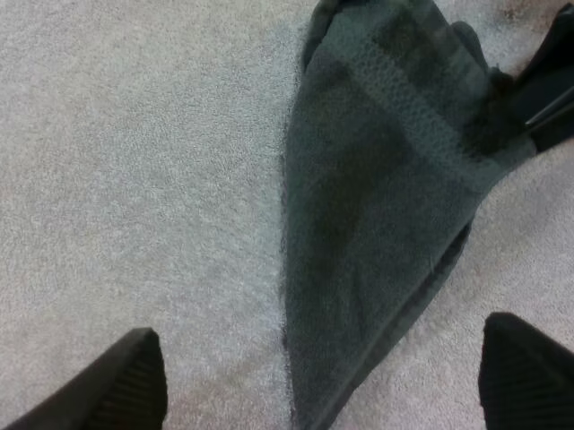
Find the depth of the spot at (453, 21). 16.4 inches
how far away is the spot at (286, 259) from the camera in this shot 13.9 inches
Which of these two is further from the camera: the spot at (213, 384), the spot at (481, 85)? The spot at (481, 85)
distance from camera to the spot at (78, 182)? 14.4 inches
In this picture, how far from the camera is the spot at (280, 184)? 14.6 inches
